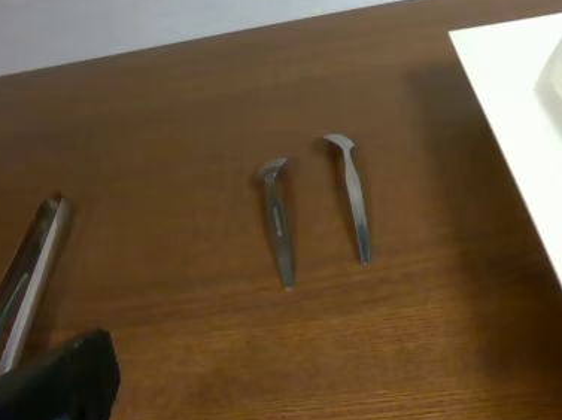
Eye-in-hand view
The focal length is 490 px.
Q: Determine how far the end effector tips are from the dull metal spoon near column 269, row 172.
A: 288 millimetres
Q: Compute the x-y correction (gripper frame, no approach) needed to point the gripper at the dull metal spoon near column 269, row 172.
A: left by 62 millimetres, then down by 86 millimetres
